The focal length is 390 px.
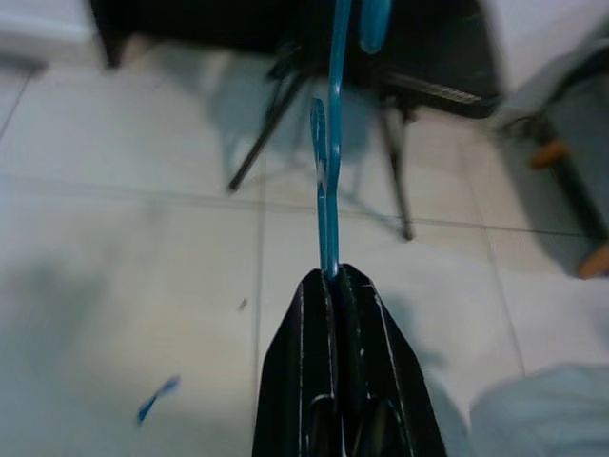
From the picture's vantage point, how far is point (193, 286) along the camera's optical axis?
789 millimetres

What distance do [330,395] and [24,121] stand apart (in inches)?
41.70

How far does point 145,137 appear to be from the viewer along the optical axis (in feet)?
2.990

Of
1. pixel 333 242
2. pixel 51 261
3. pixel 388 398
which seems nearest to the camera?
pixel 388 398

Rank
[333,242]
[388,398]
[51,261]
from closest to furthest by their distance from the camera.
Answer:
1. [388,398]
2. [333,242]
3. [51,261]

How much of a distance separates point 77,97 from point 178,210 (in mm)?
386

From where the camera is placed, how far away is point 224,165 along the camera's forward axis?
92.5 cm

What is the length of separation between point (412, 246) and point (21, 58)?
1.038 m

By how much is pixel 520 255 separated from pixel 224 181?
2.425ft

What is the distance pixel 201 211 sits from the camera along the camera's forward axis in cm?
86.0

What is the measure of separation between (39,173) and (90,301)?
0.307m

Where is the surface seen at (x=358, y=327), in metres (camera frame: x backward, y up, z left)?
(-0.078, -0.020, -0.010)

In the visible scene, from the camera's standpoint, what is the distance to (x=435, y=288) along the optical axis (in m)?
0.876

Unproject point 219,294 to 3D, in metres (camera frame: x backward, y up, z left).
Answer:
(-0.790, -0.139, 0.179)

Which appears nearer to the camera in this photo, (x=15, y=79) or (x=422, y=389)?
(x=422, y=389)

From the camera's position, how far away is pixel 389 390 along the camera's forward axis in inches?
2.65

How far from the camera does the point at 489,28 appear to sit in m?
0.724

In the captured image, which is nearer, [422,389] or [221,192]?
[422,389]

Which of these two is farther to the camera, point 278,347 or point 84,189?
point 84,189

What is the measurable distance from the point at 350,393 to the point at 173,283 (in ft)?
2.538

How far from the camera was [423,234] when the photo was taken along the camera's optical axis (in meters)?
0.941

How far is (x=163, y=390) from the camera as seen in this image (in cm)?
68.7

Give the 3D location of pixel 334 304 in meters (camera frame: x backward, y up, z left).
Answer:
(-0.090, -0.018, -0.006)
